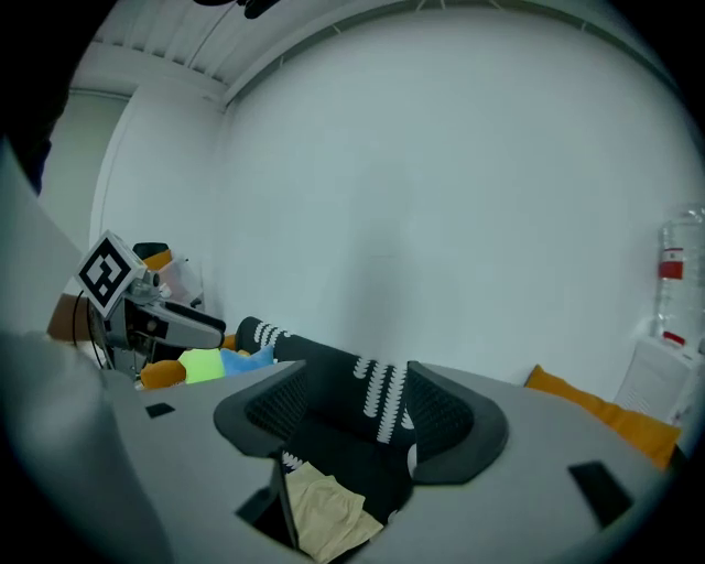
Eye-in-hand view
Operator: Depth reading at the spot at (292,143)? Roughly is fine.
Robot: around 650mm
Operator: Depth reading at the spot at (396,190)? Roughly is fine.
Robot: around 487mm
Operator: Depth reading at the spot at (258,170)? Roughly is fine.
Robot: around 775mm
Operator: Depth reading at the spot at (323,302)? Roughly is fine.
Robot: around 658mm
